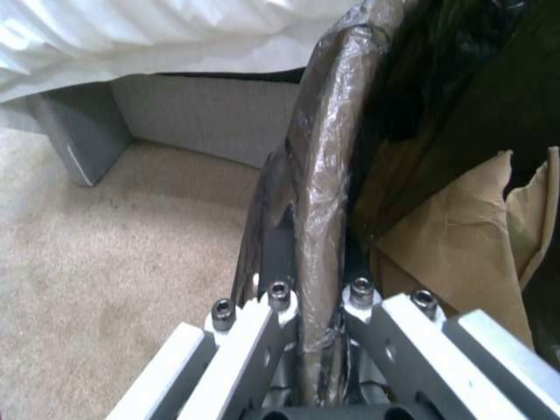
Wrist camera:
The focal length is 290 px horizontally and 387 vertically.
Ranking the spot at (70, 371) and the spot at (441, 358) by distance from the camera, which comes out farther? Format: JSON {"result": "spot at (70, 371)"}
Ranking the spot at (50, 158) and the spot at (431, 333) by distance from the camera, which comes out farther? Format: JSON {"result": "spot at (50, 158)"}
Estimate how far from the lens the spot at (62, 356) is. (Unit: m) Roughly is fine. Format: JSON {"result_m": 0.41}
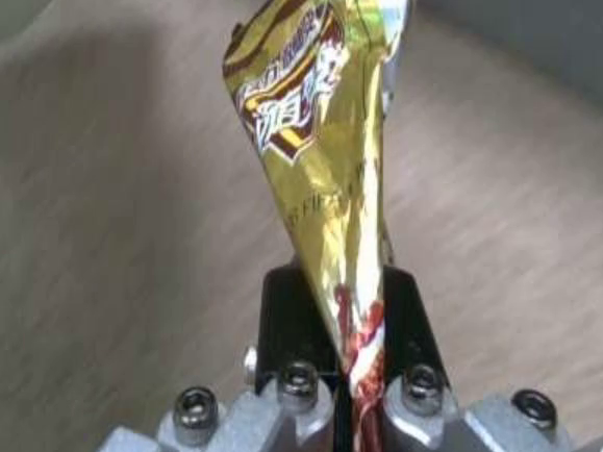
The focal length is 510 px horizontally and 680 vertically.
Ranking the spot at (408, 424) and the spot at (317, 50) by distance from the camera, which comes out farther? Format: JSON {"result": "spot at (317, 50)"}
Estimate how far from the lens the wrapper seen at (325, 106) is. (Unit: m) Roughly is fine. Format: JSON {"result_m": 0.11}
